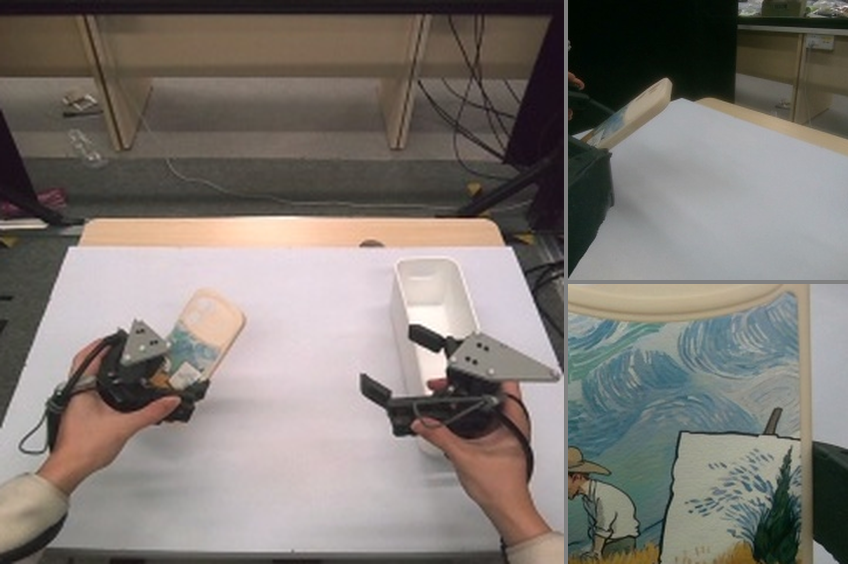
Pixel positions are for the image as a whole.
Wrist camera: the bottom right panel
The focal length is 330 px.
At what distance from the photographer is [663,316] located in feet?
0.263

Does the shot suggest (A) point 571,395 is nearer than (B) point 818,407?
Yes

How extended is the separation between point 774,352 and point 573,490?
0.193 ft

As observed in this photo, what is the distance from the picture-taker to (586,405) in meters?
0.075

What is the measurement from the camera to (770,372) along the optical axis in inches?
3.34

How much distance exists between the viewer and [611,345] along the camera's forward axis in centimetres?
7.7

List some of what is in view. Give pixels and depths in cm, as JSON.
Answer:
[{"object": "case", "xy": [663, 440], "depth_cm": 7.8}]

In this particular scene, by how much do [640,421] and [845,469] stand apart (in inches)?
1.85

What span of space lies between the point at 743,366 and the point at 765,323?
0.012m

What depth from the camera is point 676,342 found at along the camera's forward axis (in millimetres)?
80

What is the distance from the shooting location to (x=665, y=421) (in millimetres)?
79

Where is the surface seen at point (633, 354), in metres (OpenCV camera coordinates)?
(-0.018, -0.017, 0.078)

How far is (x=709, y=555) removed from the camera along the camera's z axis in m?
0.079

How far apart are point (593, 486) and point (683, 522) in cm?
2.3

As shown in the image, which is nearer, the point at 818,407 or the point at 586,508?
the point at 586,508

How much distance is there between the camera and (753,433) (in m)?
0.083

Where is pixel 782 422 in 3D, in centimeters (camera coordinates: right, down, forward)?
(1.7, 0.0, 8.5)
